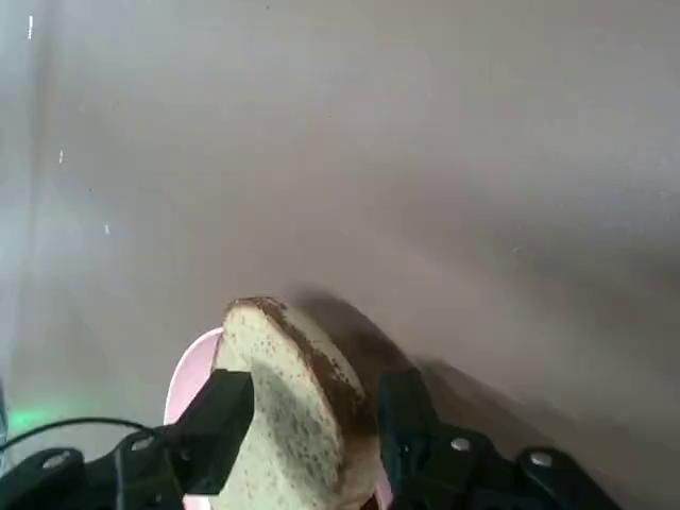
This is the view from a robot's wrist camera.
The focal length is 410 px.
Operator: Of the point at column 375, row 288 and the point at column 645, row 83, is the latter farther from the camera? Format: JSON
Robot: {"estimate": false}
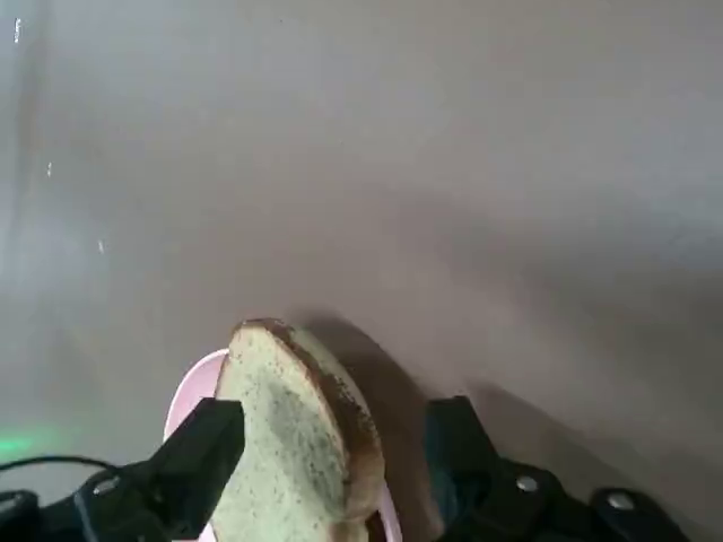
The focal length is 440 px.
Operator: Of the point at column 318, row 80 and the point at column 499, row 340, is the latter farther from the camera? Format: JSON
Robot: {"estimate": false}
